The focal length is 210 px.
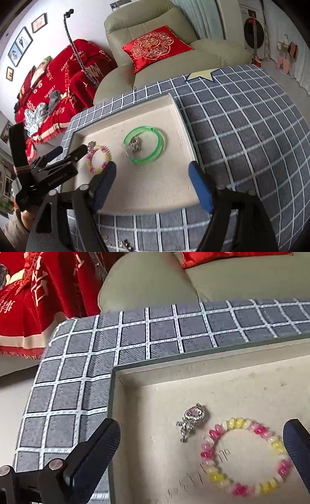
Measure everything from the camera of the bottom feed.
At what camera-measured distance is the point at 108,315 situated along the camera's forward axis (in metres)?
0.302

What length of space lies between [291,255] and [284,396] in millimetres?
695

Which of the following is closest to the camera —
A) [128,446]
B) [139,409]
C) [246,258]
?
[128,446]

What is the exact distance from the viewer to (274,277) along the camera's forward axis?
1.534 feet

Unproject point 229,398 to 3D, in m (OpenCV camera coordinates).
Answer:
(0.068, 0.020, 0.182)

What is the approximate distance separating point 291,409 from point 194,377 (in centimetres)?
10.0

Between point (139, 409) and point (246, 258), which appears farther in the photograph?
point (246, 258)

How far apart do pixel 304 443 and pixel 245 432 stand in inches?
3.42

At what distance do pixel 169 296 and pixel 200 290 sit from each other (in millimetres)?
95

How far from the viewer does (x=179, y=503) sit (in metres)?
0.138

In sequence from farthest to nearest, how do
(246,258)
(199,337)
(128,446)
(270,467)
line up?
(246,258) > (199,337) > (128,446) > (270,467)

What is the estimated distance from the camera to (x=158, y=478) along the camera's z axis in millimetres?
153

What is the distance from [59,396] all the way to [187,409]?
145 millimetres

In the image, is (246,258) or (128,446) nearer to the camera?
(128,446)

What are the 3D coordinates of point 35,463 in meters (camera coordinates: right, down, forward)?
(-0.126, 0.087, 0.177)

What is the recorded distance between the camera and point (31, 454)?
0.602ft

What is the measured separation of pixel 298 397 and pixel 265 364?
4.9 cm

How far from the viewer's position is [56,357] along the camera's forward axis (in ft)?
0.874

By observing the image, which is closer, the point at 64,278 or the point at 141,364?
the point at 141,364

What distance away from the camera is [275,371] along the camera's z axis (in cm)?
18.8

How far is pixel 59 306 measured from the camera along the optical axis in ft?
2.145

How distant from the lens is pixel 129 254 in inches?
24.50

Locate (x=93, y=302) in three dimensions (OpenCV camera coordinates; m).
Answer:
(-0.217, -0.248, 0.658)
